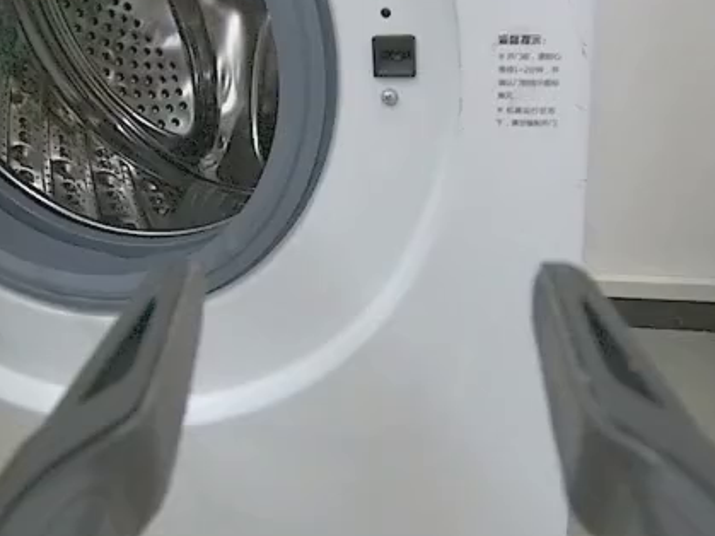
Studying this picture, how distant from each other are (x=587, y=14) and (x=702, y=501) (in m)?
0.34

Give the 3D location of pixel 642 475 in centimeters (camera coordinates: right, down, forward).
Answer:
(2.7, 1.9, 7.9)

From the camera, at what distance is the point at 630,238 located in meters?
0.96

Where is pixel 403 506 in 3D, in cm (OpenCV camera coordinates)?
(3.0, 15.5, 55.4)

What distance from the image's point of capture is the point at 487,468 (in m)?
0.52

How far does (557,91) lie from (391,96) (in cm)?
8.6

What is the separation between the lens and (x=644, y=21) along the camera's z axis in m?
0.84

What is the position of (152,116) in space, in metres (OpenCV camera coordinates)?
(-0.220, -0.164, 0.893)

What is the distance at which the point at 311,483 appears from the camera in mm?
562

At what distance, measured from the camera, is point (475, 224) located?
442 millimetres

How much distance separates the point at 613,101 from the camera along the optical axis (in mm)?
887

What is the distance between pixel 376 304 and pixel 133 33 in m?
0.50

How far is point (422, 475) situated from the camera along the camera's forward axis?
53.7cm

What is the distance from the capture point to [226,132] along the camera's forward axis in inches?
34.77

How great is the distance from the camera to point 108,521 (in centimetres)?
8.1

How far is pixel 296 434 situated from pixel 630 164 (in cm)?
55.4

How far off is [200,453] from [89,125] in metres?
0.45
